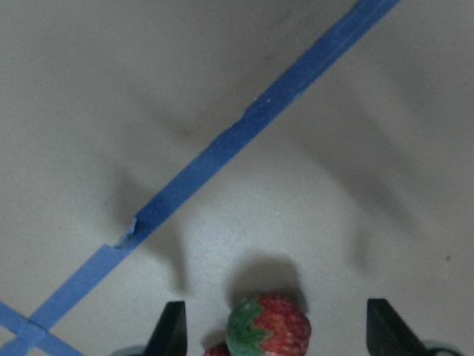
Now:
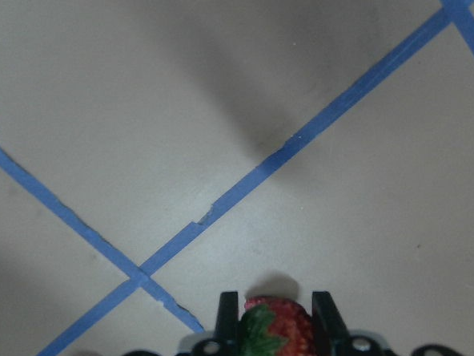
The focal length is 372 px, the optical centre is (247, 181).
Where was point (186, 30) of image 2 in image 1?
out of view
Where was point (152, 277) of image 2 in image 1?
[52, 331]
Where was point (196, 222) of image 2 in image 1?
[111, 245]
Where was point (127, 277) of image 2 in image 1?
[12, 335]
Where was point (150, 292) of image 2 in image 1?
[52, 353]
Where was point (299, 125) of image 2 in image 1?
[267, 80]
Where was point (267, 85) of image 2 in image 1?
[209, 11]
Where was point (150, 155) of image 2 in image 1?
[20, 140]
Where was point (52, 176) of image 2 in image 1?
out of view
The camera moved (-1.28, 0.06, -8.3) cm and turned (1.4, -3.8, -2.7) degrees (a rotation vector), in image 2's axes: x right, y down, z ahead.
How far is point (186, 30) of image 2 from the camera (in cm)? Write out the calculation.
In image 1: out of view, so can't triangulate
Depth ≈ 19.4 cm
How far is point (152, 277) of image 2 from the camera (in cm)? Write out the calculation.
In image 1: (52, 331)
Lens distortion: small
With the camera's turn undone = (52, 331) rotated by (-1.4, 3.8, 2.7) degrees = (74, 328)
Parallax in x = 74 - 152 = -78 px
Pixels from centre = 74 - 247 = -173 px
Depth = (focal length × move right - pixels from centre × move ahead) / parallax = (372 × (-1.28) - (-173) × (-8.3)) / (-78) = (-476.16 - 1435.9) / (-78) = -1912.06 / (-78) = 24.5 cm
